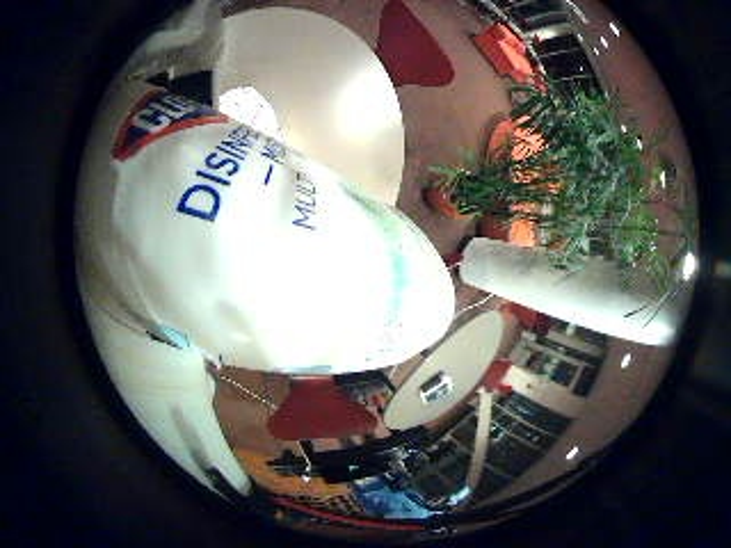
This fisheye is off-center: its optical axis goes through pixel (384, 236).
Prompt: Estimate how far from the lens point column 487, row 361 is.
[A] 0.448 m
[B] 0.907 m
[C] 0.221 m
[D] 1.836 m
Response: B

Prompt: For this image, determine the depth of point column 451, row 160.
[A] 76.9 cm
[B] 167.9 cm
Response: B

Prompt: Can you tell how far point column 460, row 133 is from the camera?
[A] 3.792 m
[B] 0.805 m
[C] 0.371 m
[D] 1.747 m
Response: D

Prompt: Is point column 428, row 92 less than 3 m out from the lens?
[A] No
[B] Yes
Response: B

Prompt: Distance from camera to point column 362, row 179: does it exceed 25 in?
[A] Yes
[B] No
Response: B

